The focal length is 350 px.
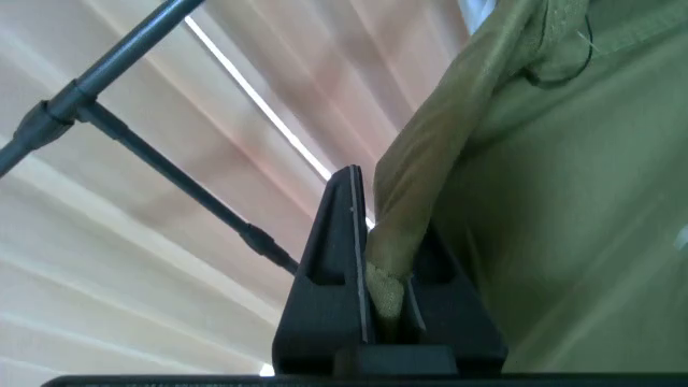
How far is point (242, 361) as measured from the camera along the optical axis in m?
1.171

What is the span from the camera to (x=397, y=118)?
792 millimetres

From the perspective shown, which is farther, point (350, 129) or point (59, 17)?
point (350, 129)

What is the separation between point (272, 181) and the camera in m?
0.820

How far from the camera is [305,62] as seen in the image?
674mm

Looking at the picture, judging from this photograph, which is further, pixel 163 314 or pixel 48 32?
pixel 163 314

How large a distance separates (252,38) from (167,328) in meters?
0.835

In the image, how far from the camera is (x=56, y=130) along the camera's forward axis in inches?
14.72

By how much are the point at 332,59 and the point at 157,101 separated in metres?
0.342

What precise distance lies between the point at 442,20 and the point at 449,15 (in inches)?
0.67

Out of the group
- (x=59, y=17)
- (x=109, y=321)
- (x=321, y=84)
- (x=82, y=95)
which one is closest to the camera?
(x=82, y=95)

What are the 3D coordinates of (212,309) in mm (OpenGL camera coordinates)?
(-372, -345, -1001)

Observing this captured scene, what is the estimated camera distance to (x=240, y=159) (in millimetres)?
768

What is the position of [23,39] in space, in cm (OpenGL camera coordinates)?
(-48.5, 22.9, -53.0)

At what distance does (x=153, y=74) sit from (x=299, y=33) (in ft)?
0.896

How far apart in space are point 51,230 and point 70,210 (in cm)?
6.7

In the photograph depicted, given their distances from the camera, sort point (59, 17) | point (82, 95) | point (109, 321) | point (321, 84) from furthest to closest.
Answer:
point (109, 321) → point (321, 84) → point (59, 17) → point (82, 95)

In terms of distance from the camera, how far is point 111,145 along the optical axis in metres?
0.673

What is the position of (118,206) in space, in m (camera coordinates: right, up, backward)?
(-0.480, -0.038, -0.748)

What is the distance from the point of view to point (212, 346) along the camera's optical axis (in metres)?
1.090

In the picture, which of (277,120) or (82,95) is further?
(277,120)

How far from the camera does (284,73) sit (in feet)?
2.207

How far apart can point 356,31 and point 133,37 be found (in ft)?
1.394
